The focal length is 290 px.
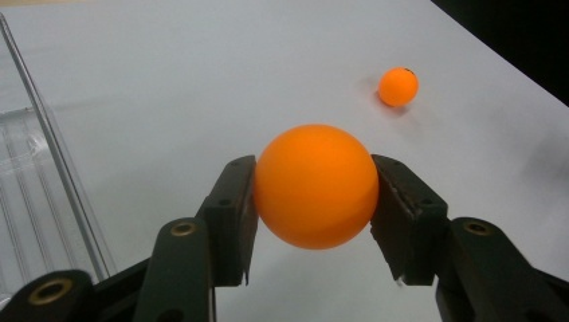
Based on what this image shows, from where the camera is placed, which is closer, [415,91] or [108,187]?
[108,187]

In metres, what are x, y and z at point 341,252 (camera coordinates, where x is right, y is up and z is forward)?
(0.042, -0.067, 0.213)

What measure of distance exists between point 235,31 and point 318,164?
290mm

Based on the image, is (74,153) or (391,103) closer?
(74,153)

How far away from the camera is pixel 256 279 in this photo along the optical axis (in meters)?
0.187

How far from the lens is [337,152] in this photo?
0.232 ft

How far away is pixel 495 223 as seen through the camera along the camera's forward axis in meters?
0.272

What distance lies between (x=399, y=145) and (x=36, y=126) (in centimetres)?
30.1

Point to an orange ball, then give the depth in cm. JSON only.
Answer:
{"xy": [316, 185], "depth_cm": 6.7}

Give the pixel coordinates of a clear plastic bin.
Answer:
(42,176)

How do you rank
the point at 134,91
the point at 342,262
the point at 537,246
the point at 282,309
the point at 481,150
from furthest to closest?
the point at 481,150 → the point at 537,246 → the point at 134,91 → the point at 342,262 → the point at 282,309

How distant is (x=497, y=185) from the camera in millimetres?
301

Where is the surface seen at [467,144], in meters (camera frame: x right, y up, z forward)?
(0.205, 0.019, 0.324)

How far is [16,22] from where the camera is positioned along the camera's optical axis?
0.782ft

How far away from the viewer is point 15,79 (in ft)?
0.696

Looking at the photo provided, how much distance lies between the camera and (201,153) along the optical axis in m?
0.225

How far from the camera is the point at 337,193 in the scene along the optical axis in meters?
0.067

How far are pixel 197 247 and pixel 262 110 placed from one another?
0.699 feet

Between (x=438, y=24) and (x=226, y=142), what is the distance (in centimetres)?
43.3
